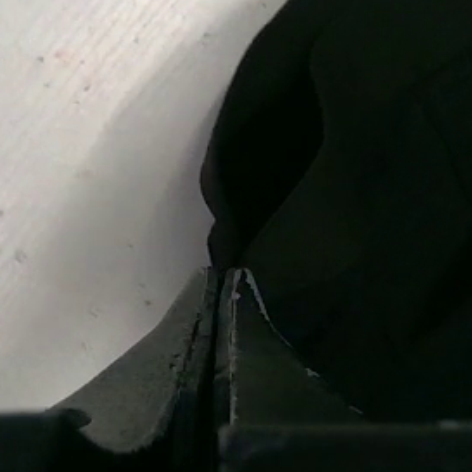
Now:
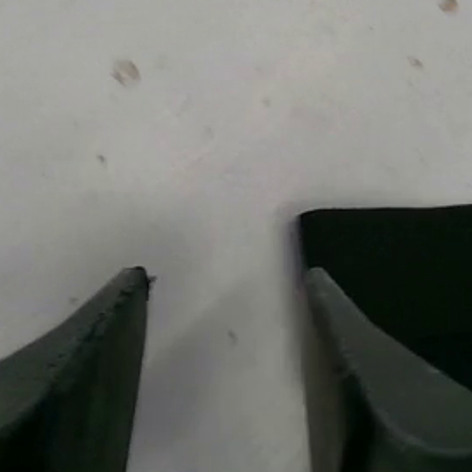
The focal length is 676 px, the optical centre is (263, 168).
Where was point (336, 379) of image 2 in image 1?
on the gripper
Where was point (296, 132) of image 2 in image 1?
out of view
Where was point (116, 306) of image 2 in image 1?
on the gripper
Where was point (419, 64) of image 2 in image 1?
out of view
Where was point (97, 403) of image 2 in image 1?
on the gripper
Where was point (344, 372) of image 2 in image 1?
on the gripper
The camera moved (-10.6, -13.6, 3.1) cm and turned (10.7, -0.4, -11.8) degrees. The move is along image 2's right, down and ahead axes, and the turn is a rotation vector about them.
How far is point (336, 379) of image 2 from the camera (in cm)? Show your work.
Same point in image 1: it moves with the camera, so can't triangulate
Estimated depth ≈ 8.8 cm
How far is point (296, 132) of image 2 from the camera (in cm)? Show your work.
Same point in image 1: out of view, so can't triangulate
Estimated depth ≈ 20.7 cm
